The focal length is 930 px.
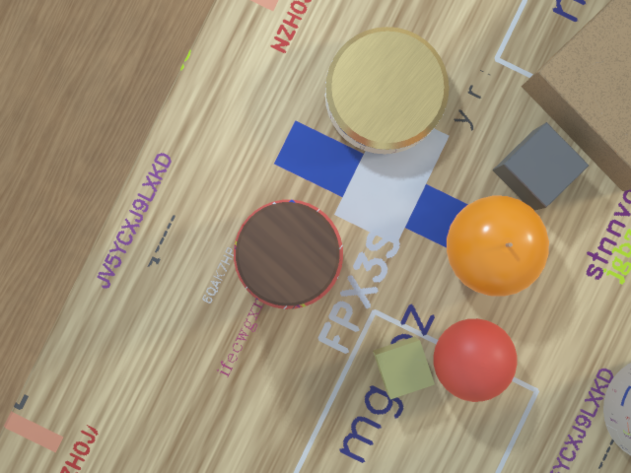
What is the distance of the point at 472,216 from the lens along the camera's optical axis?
61.5cm

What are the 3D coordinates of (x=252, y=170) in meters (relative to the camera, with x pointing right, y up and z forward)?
(-0.045, 0.047, 0.667)

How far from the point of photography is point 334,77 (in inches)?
24.97

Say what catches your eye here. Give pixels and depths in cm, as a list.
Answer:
- jar (288, 254): 55.6 cm
- can (385, 90): 63.4 cm

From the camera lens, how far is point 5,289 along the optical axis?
1.611 metres

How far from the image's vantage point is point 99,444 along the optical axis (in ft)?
2.170

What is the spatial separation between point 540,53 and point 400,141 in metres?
0.130

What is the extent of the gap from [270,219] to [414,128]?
5.41 inches

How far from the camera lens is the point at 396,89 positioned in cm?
63.4

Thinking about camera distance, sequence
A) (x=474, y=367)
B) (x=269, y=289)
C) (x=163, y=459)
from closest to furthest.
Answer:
(x=269, y=289) < (x=474, y=367) < (x=163, y=459)

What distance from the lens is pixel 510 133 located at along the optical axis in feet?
2.195

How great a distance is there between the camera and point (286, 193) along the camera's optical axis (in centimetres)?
66.7

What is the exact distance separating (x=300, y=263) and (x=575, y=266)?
22.5 cm

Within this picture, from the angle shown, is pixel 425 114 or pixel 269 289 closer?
pixel 269 289

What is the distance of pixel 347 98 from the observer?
2.080 feet

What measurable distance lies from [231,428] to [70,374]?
12.1cm

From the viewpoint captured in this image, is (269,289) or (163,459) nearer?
(269,289)

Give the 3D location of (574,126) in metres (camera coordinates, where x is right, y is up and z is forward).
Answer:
(0.180, 0.076, 0.644)
